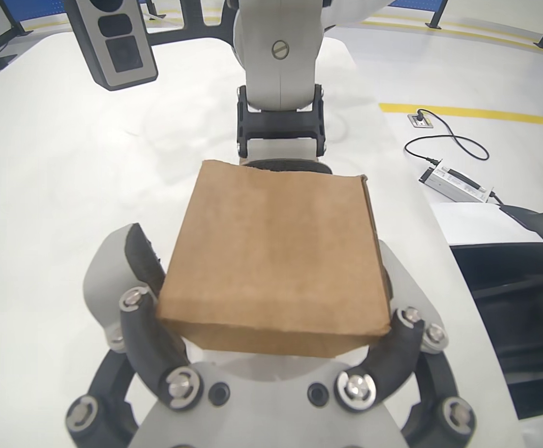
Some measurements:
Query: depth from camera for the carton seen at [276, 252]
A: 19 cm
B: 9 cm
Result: B: 9 cm
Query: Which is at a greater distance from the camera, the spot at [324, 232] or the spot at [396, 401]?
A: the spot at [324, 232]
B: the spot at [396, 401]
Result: B: the spot at [396, 401]
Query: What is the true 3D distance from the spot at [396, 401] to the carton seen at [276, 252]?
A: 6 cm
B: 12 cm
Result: B: 12 cm
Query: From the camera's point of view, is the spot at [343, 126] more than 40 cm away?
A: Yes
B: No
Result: B: No
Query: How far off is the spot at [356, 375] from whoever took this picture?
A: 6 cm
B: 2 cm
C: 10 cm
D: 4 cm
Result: A: 6 cm
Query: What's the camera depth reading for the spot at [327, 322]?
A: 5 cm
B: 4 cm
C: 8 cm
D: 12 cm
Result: C: 8 cm
